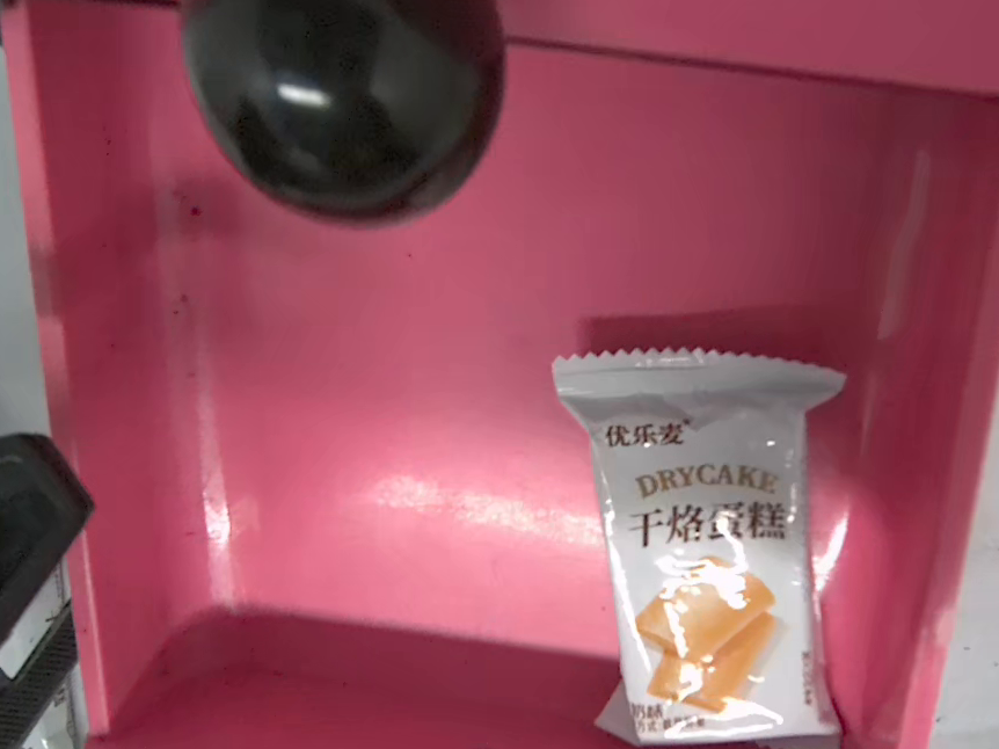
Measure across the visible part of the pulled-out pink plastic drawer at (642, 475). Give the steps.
Actual span ≈ 17.8 cm
Edge pixels: (53, 407), (970, 514)
Apparent span = √((970 − 53)² + (514 − 407)²) = 923 px
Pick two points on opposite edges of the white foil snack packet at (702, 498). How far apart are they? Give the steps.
Actual span ≈ 7.8 cm
Edge pixels: (697, 352), (711, 741)
Apparent span = √((711 − 697)² + (741 − 352)²) = 389 px
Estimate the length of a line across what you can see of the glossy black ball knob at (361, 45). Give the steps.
Actual span ≈ 3.1 cm
Edge pixels: (183, 45), (502, 45)
Apparent span = 502 − 183 = 319 px
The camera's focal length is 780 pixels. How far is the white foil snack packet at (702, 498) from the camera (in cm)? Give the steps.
Distance from the camera = focal length × actual span / apparent span = 780 × 7.8 / 389 = 15.6 cm
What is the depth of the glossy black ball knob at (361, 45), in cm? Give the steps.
Distance from the camera = focal length × actual span / apparent span = 780 × 3.1 / 319 = 7.6 cm
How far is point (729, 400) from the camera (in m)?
0.162
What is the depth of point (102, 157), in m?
0.159
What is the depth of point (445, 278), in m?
0.175
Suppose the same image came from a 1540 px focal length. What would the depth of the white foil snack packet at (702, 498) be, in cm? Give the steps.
Distance from the camera = focal length × actual span / apparent span = 1540 × 7.8 / 389 = 30.9 cm
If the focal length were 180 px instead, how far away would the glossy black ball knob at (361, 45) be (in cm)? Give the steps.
Distance from the camera = focal length × actual span / apparent span = 180 × 3.1 / 319 = 1.7 cm
